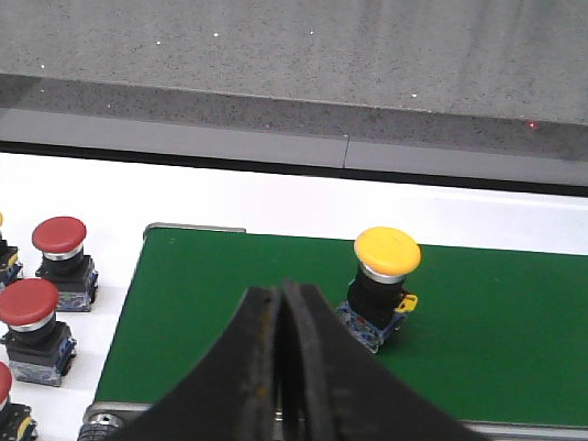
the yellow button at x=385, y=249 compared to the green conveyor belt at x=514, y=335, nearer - The yellow button
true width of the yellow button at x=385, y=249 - 1.4 inches
